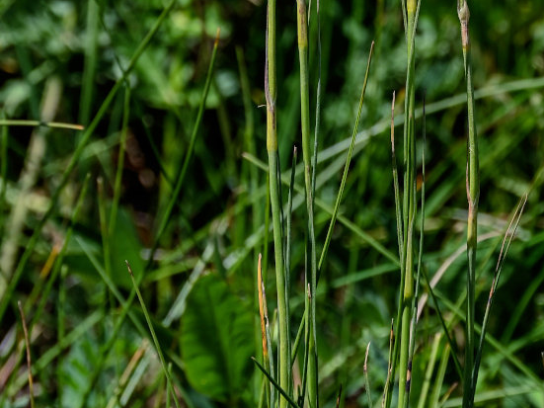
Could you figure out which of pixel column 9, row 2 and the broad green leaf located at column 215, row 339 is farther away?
pixel column 9, row 2
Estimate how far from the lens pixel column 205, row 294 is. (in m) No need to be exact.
~0.31 m
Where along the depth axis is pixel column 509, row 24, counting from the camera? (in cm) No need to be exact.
~43 cm
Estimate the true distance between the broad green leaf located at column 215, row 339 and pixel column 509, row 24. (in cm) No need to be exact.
~14 cm
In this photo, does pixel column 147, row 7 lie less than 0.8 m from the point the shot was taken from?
yes
